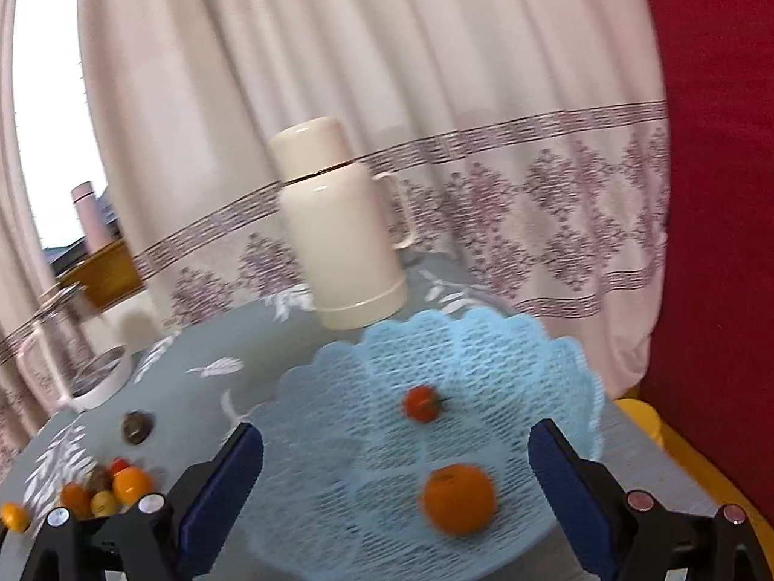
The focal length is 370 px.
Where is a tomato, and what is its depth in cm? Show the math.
Position in the image: (422, 403)
Edges: (402, 404), (441, 404)
Size in pixels = 441 - 402 = 39 px
Actual size ≈ 2.8 cm
Distance = focal length * actual size / size in pixels = 370 * 2.8 / 39 = 26.6 cm
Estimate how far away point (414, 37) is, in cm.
49.0
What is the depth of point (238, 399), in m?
0.36
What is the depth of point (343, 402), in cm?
28.0
